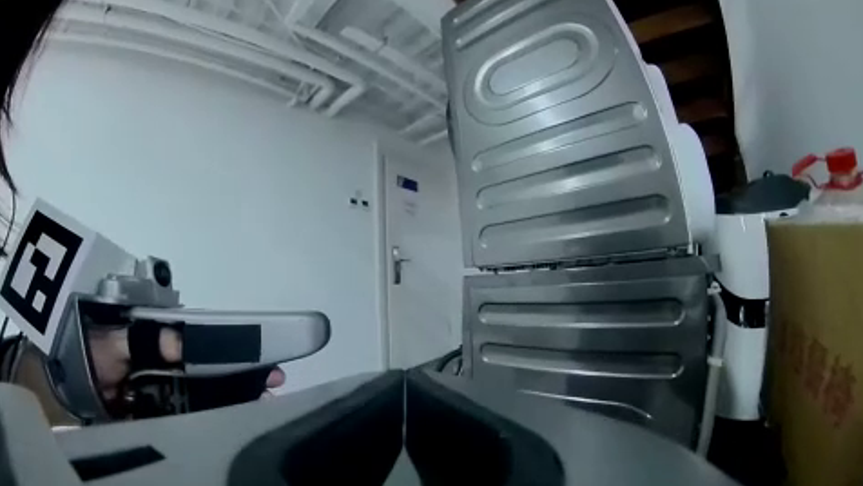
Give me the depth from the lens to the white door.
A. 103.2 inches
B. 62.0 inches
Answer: A
